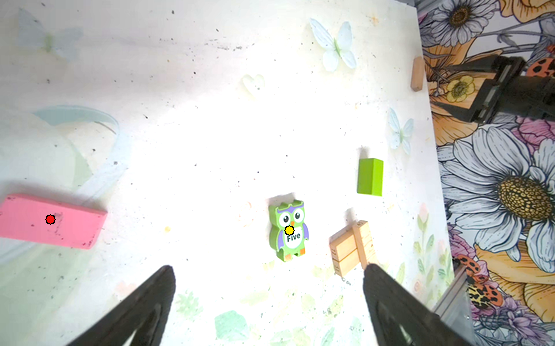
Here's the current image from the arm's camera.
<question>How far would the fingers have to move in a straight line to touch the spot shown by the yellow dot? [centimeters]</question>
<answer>roughly 17.0 centimetres</answer>
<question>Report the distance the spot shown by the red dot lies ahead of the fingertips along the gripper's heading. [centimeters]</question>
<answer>roughly 6.1 centimetres</answer>
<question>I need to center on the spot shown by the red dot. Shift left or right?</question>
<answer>left</answer>
